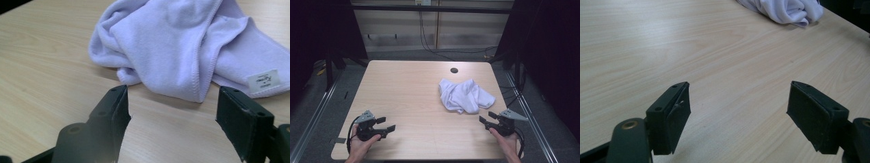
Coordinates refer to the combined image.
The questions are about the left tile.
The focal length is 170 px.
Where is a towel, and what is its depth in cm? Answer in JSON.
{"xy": [180, 44], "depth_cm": 19.7}
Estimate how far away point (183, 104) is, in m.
0.187
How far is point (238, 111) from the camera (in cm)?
7.9
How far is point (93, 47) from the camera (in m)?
0.236
